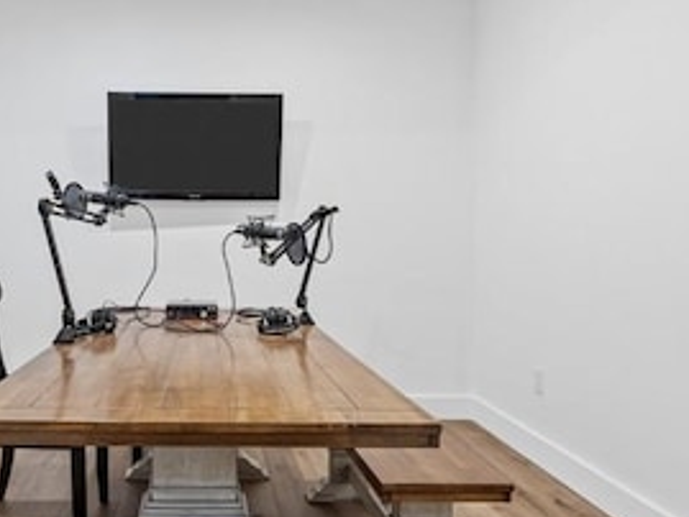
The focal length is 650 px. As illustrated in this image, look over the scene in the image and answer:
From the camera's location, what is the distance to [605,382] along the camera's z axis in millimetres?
2935

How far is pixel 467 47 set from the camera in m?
4.06

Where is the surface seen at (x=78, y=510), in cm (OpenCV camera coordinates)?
(-92, 86, 209)

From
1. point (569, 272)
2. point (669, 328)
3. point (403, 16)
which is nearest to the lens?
point (669, 328)

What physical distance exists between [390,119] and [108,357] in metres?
2.65

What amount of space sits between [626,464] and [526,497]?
0.43 metres

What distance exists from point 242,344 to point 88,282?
202 centimetres

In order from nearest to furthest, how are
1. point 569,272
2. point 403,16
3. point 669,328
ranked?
point 669,328 < point 569,272 < point 403,16

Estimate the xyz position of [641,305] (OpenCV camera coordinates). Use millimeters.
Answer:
(1046, 166, 2734)

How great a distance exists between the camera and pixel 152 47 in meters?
3.61

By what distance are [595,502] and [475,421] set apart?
1143mm

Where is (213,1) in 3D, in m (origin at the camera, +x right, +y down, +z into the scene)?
(-0.79, -1.52, 3.67)

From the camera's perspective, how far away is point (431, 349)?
13.6 ft

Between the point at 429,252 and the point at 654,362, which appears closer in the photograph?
the point at 654,362

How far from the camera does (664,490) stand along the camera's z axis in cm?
261

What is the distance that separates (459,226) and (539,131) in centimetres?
86

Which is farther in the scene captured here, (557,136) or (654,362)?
(557,136)

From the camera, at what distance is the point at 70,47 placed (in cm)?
351

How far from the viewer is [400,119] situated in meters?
3.98

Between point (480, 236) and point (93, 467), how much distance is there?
8.17 ft

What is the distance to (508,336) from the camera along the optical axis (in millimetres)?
3728

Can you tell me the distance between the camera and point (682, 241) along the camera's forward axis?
100.0 inches

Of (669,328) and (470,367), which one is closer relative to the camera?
(669,328)
